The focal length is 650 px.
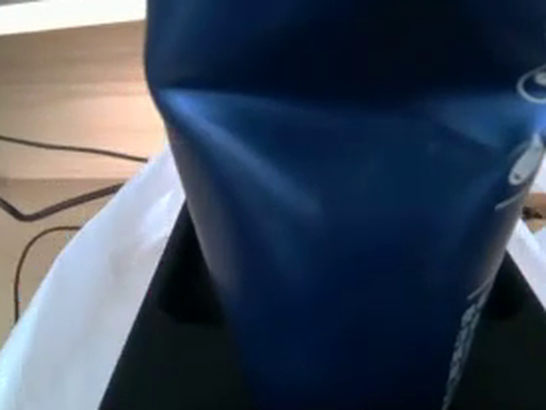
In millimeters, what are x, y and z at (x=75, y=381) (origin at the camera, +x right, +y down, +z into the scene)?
(-71, 63, 240)

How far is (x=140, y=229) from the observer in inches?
10.61

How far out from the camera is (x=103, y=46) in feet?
1.693

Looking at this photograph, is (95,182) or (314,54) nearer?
(314,54)

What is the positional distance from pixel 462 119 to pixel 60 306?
217 mm

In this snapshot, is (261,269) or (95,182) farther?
(95,182)

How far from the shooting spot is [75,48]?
0.524m

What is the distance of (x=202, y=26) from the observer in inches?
1.93

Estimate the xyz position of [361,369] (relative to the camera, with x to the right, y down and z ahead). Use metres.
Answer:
(0.009, 0.016, 0.064)

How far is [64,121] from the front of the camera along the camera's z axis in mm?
568

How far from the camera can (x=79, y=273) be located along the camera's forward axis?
0.248m

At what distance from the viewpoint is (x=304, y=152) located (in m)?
0.051

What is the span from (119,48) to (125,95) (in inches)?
1.65

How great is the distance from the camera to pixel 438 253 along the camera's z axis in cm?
5.5

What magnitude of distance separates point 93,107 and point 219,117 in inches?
20.78

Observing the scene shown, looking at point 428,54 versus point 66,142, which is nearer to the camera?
point 428,54

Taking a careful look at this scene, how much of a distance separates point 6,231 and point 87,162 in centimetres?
9.1

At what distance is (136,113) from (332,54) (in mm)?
513

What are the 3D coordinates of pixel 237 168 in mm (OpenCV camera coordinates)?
(-3, -3, 53)

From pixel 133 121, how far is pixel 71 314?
32.8 cm

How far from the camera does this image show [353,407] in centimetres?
6.7
